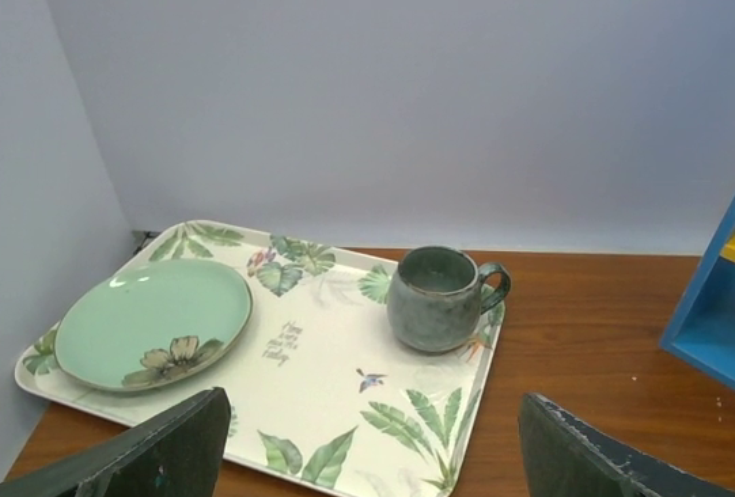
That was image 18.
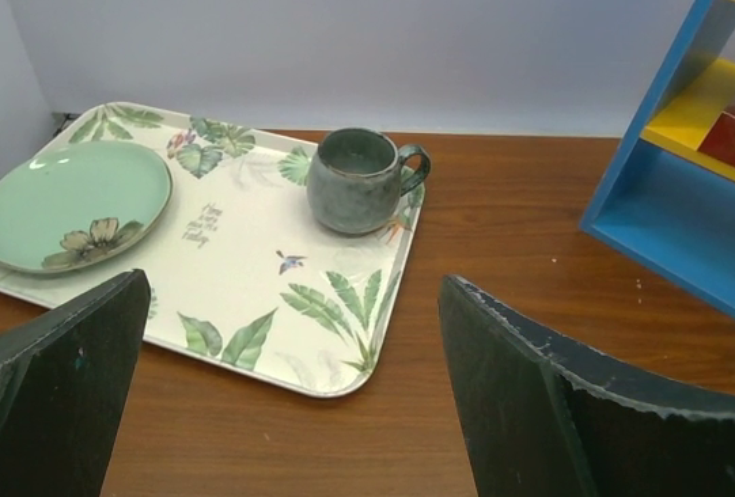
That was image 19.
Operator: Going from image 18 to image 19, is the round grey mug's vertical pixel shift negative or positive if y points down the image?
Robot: negative
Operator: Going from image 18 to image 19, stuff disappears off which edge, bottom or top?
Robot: top
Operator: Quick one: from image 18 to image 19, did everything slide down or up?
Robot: up
